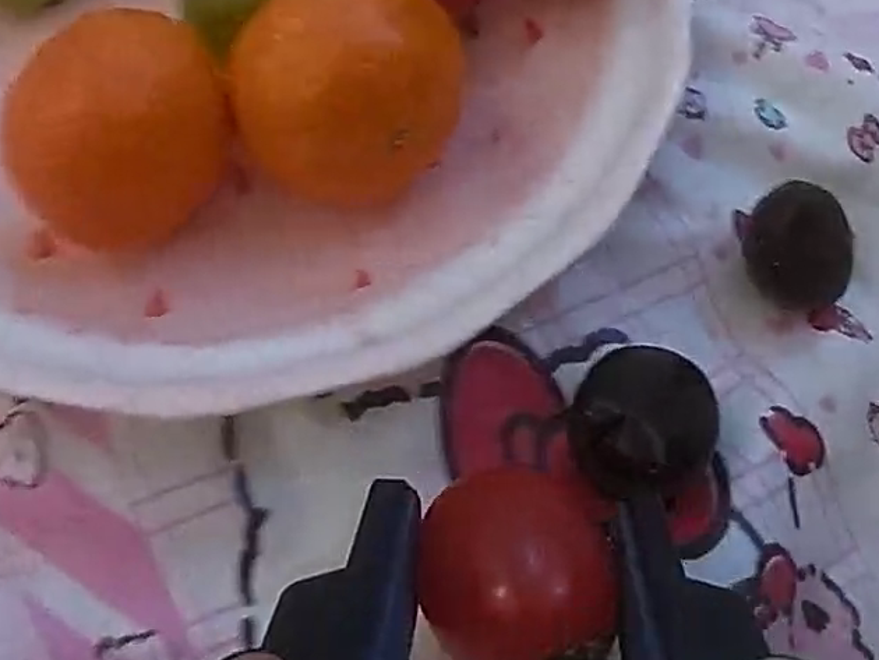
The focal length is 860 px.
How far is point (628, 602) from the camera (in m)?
0.095
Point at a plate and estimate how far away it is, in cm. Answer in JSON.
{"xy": [269, 299], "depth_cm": 14.9}
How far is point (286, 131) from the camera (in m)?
0.138
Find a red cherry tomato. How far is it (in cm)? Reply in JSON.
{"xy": [518, 575], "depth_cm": 10.7}
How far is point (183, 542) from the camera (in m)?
0.135
